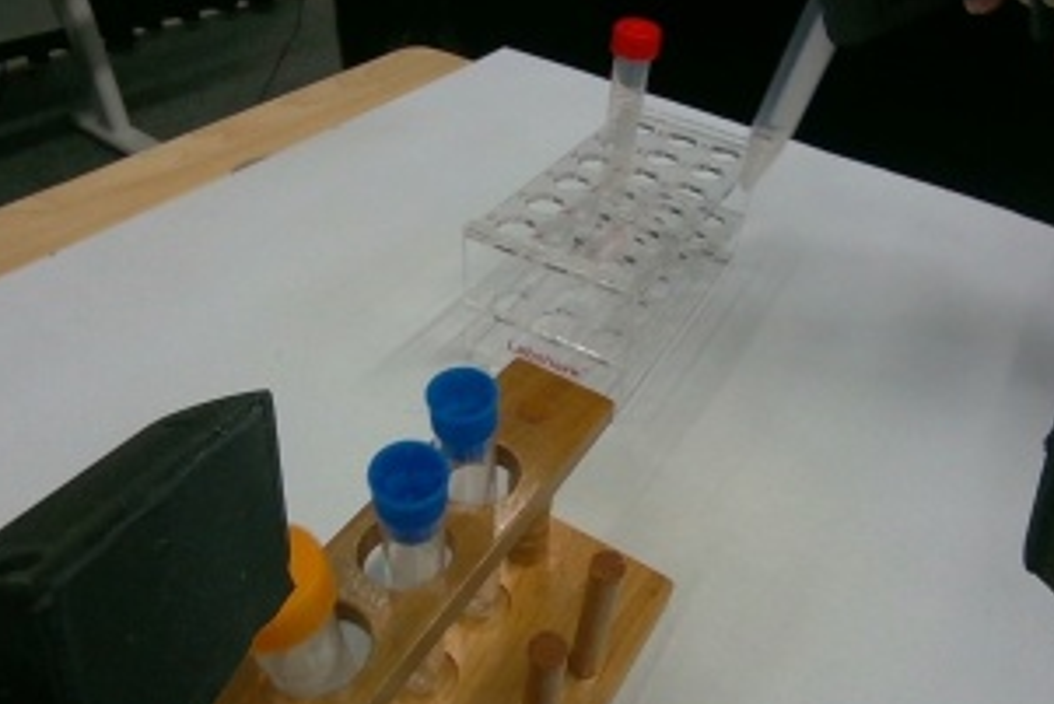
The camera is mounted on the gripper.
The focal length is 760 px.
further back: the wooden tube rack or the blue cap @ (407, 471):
The wooden tube rack.
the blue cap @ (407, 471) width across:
1.4 centimeters.
